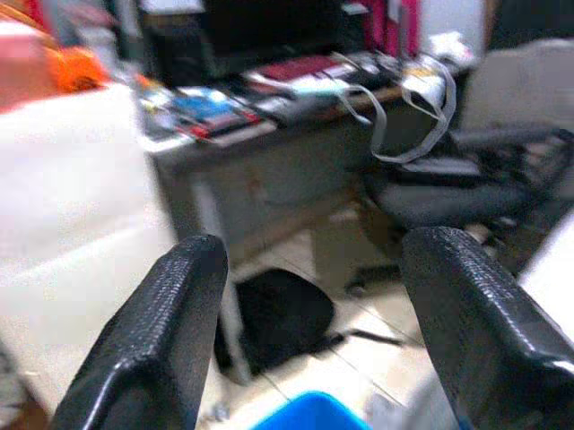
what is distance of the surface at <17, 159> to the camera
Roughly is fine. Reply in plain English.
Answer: In this image, the depth of the surface at <17, 159> is roughly 49 centimetres.
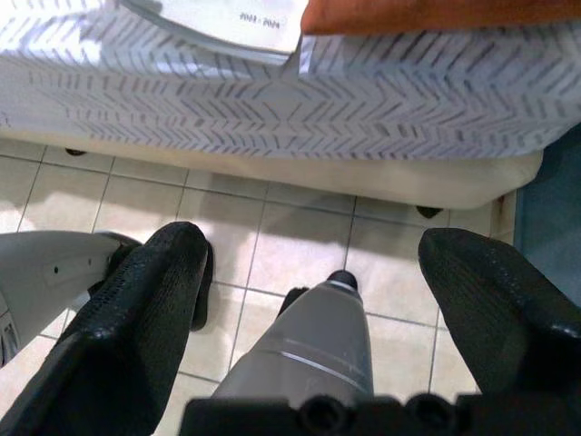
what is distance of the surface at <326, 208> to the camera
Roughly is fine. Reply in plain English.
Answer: In this image, the depth of the surface at <326, 208> is roughly 71 centimetres.
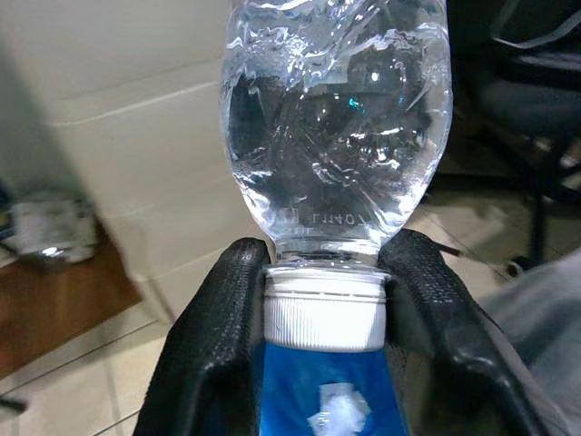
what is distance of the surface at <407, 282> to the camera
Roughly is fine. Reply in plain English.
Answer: In this image, the depth of the surface at <407, 282> is roughly 7 centimetres.
